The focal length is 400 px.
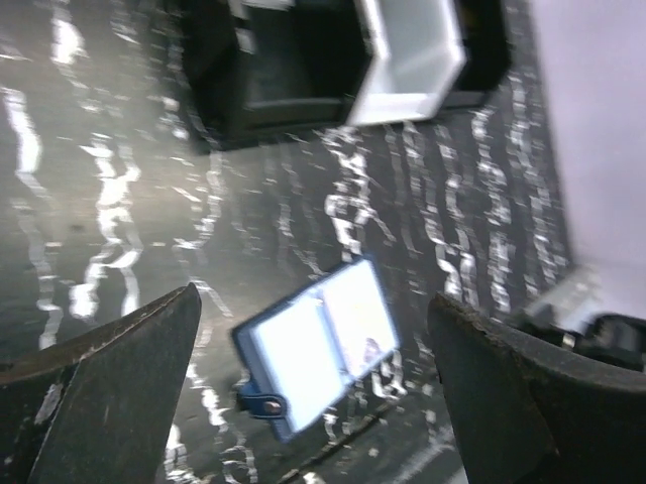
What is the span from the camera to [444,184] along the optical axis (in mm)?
479

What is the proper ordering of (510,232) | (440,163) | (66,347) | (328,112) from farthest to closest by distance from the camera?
(510,232) > (440,163) > (328,112) > (66,347)

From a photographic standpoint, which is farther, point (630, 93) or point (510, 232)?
point (630, 93)

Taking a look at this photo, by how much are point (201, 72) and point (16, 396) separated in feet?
0.858

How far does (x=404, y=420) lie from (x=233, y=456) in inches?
7.72

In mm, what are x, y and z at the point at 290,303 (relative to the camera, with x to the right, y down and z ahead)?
(-21, 48, 325)

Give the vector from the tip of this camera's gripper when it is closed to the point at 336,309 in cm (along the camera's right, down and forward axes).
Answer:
(2.0, 3.8, 20.2)

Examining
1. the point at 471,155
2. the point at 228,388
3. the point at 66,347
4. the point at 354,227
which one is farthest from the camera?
the point at 471,155

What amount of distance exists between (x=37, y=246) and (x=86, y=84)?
0.106 metres

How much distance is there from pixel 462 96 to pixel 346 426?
0.363 meters

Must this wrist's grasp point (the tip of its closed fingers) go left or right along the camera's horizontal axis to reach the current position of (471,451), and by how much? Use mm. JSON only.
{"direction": "right", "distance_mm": 42}

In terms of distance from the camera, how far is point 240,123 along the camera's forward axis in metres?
0.271

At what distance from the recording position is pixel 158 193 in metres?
0.272

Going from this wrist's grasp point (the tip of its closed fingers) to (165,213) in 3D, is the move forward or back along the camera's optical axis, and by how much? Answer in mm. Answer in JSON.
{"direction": "forward", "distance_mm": 125}

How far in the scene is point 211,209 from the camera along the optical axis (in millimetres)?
295

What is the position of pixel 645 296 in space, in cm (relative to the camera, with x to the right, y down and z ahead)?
(57.8, 9.1, 68.6)

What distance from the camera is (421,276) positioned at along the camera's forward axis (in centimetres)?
44.0

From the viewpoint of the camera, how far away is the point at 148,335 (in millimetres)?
104

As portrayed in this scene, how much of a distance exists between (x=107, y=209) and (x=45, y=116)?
0.209 feet

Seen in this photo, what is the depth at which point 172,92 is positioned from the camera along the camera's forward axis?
11.09 inches

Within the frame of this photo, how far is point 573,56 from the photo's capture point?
664 millimetres

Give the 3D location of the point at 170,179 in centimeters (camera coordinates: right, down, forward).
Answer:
(-10.2, -4.6, 27.7)

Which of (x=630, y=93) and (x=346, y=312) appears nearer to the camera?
(x=346, y=312)

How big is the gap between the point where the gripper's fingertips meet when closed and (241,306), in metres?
0.168

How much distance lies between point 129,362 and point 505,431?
0.282 feet

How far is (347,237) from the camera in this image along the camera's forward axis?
1.234ft

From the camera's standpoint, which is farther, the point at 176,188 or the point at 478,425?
the point at 176,188
